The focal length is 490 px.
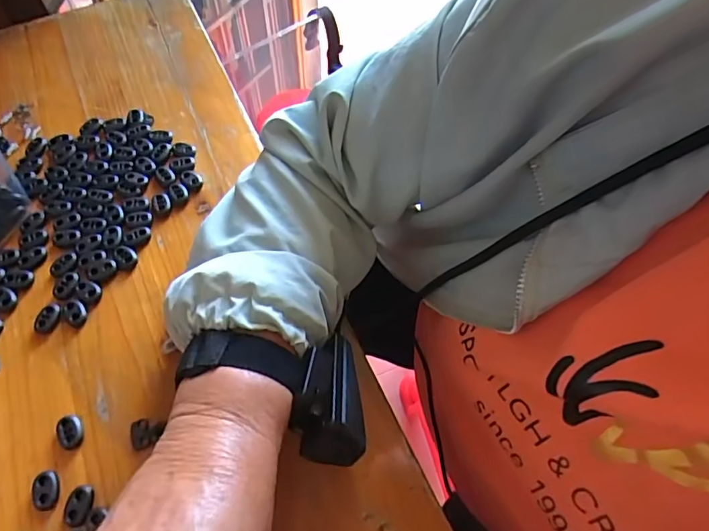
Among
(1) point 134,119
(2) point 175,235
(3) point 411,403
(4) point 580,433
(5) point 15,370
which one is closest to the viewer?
(4) point 580,433

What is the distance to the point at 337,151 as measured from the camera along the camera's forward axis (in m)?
0.30

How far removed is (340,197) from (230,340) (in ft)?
0.40

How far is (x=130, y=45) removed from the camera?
493 millimetres

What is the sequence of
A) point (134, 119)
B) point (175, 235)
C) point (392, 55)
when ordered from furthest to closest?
1. point (134, 119)
2. point (175, 235)
3. point (392, 55)

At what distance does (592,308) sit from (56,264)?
35.8cm

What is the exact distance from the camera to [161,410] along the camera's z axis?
0.32 m

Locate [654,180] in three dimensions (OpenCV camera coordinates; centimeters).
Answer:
(11.3, -3.3, 19.4)

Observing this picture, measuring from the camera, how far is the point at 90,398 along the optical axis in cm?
32.4

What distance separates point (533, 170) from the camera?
23.8 centimetres

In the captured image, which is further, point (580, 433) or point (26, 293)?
point (26, 293)

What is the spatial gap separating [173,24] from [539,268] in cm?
48.2

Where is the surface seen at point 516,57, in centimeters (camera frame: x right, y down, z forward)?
(6.7, -8.7, 20.7)

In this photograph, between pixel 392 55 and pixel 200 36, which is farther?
pixel 200 36

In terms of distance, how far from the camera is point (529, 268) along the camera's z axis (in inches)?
9.16

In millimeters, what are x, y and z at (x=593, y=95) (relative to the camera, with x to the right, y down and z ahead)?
(89, -65, 191)

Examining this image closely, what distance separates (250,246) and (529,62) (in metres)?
0.17

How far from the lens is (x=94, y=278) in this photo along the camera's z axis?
359 mm

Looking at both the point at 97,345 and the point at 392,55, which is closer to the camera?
the point at 392,55

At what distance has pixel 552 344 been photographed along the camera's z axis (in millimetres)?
232

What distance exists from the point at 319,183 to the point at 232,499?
0.19 m

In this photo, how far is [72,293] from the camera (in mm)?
354

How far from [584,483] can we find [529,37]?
0.21 meters
